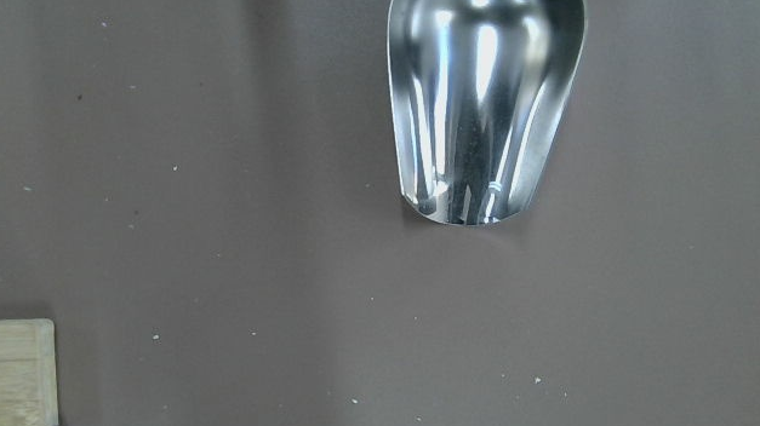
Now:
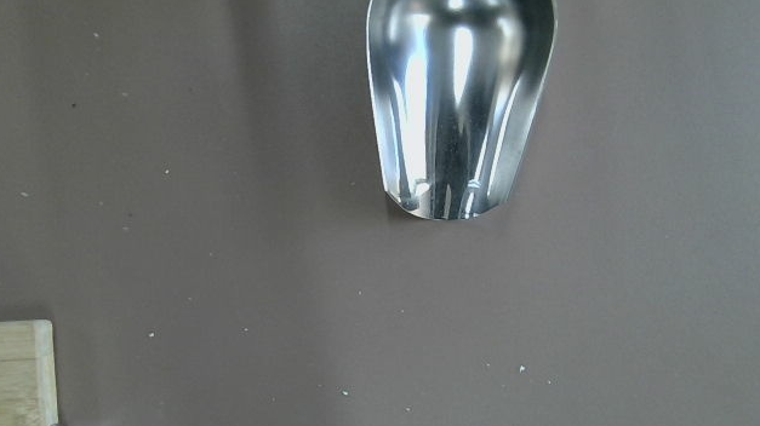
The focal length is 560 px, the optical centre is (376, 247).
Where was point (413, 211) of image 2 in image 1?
[430, 215]
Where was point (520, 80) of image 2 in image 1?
[546, 82]
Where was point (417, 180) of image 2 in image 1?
[435, 180]
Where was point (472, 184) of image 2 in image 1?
[493, 185]
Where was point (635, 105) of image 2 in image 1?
[663, 111]
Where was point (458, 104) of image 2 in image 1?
[480, 105]
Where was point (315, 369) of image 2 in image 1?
[325, 376]
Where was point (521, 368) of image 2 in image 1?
[537, 379]
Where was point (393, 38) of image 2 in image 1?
[414, 34]
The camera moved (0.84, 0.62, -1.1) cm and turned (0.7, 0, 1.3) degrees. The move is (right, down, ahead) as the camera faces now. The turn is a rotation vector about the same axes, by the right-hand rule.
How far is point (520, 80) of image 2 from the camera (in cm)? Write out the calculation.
Match in image 1: (546, 82)
Lens distortion: small
Corrected for the turn = (546, 82) rotated by (-0.7, 0, -1.3) degrees = (542, 86)
Shift in x = 542 − 520 = 22 px
Pixels from centre = 542 − 376 = 166 px
Depth = (focal length × move right − pixels from centre × move ahead) / shift = (560 × 0.84 − 166 × (-1.1)) / 22 = (470.4 − (-182.6)) / 22 = 653 / 22 = 29.7 cm
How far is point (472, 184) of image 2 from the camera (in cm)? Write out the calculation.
Match in image 1: (493, 185)
Lens distortion: small
Corrected for the turn = (493, 185) rotated by (-0.7, 0, -1.3) degrees = (491, 189)
Shift in x = 491 − 472 = 19 px
Pixels from centre = 491 − 376 = 115 px
Depth = (focal length × move right − pixels from centre × move ahead) / shift = (560 × 0.84 − 115 × (-1.1)) / 19 = (470.4 − (-126.5)) / 19 = 596.9 / 19 = 31.4 cm
